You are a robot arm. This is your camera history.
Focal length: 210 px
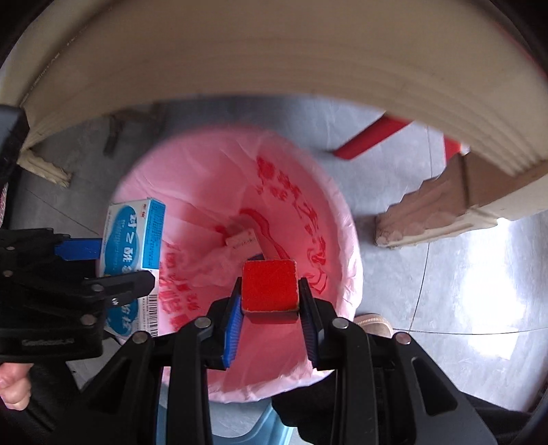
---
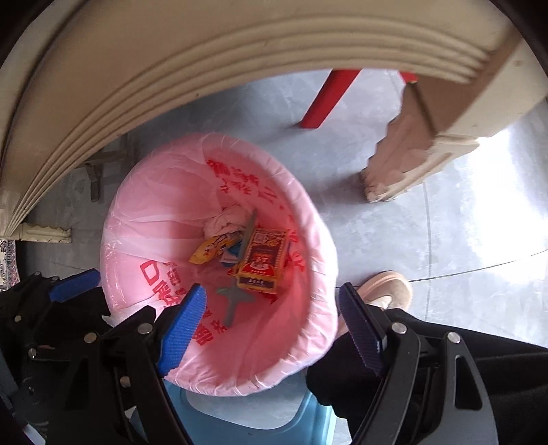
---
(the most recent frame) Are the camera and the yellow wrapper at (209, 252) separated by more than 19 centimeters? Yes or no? yes
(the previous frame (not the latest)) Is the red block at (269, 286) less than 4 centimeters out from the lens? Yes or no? no
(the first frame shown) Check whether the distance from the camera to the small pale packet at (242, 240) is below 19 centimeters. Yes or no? no
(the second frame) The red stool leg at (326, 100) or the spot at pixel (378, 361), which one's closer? the spot at pixel (378, 361)
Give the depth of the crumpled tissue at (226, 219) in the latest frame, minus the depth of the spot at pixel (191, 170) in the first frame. 12.6 centimeters
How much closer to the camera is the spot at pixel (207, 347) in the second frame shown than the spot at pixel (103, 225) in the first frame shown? 27.7 centimeters
